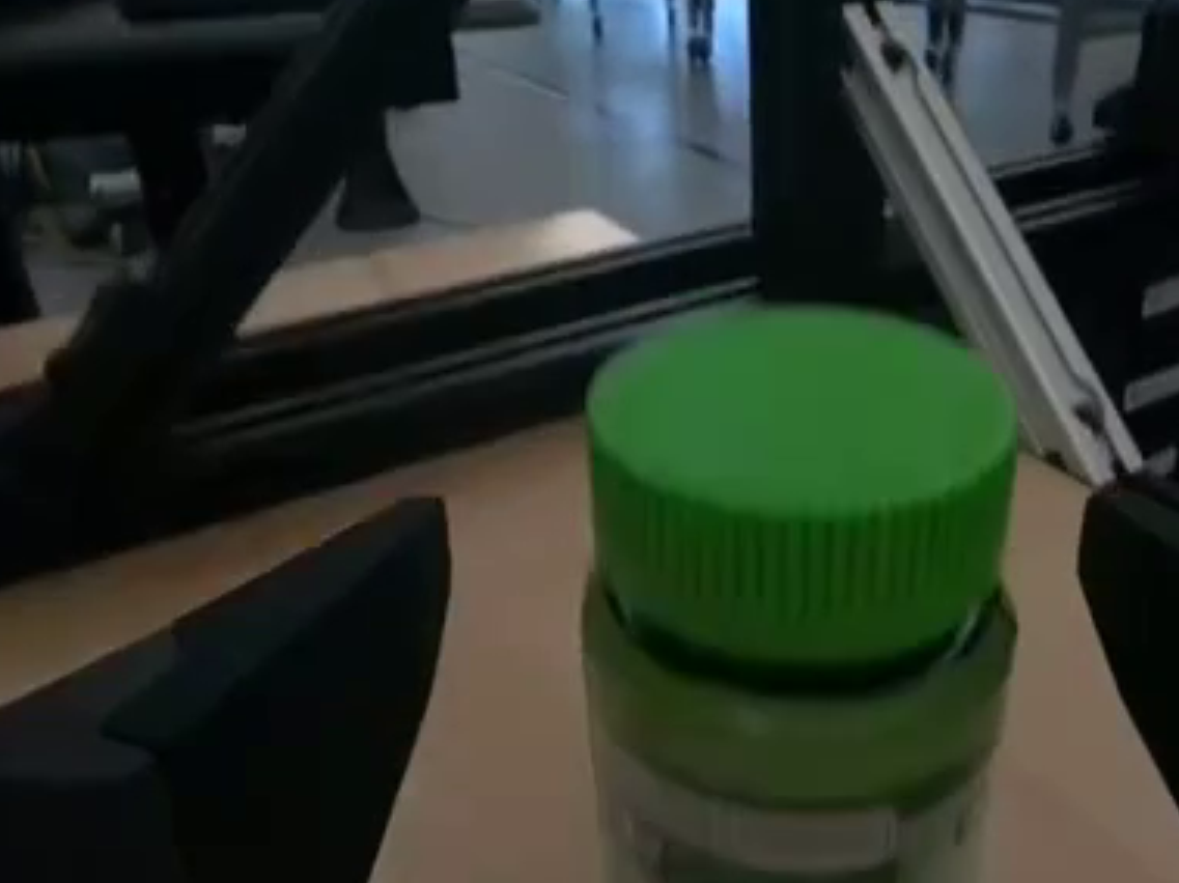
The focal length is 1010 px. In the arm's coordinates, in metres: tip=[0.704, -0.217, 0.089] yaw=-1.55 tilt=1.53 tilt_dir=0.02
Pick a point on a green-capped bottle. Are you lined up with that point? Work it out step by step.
Green-capped bottle: at (801, 502)
Spot straight below the gripper: (770, 545)
Offset right in the image ≈ 0.001 m
Offset up in the image ≈ -0.021 m, ignoring height (the point only appears above the landing spot because of the viewpoint)
Image right, in the arm's axes = (cos(yaw), sin(yaw)) = (cos(-1.55), sin(-1.55)) = (0.021, -1.000)
Image up, in the arm's axes = (-sin(yaw), cos(yaw)) = (1.000, 0.021)
Move = offset right × image right + offset up × image up = 0.001 × (0.021, -1.000) + (-0.021) × (1.000, 0.021) = (-0.021, -0.001) m
New position = tip + move = (0.704, -0.217) + (-0.021, -0.001) = (0.683, -0.218) m
Distance to move = √((-0.021)² + (-0.001)²) = 0.021 m
Lined up (within 0.02 m)? 0.021 ≥ 0.02, so no
